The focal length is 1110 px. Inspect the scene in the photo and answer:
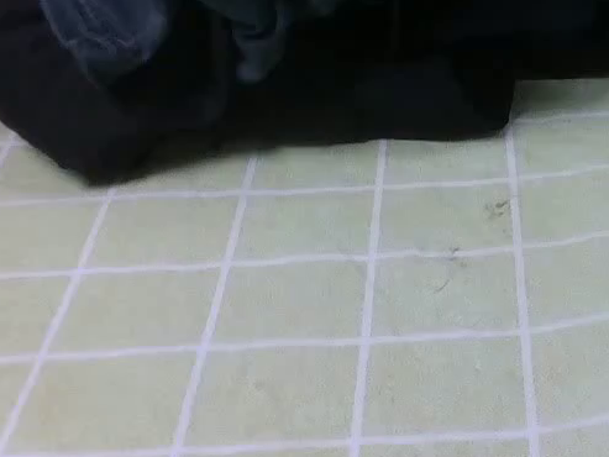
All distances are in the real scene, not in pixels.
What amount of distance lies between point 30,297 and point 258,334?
7.8cm

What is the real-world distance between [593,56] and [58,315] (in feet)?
0.724

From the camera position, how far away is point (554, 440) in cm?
29.1

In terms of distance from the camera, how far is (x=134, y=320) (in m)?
0.357

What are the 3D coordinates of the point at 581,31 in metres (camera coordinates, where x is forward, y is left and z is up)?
(0.405, -0.102, 0.074)

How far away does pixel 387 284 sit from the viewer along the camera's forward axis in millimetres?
353

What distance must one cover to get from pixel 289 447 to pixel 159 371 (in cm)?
5.2

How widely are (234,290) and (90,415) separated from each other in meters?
0.059

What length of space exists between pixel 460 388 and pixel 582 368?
35 mm

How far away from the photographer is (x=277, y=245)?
0.377 metres

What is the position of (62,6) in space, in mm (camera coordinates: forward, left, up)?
(400, 81, 76)

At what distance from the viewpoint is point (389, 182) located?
0.397 metres

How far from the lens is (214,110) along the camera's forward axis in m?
0.405

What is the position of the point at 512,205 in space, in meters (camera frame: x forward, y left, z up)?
(0.376, -0.070, 0.008)

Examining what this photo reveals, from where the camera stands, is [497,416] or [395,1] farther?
[395,1]

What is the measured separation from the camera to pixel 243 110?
41.3cm

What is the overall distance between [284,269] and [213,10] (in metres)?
0.093

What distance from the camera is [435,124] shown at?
0.409 m

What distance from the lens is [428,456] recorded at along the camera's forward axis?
11.58 inches

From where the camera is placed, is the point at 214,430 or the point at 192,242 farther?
the point at 192,242
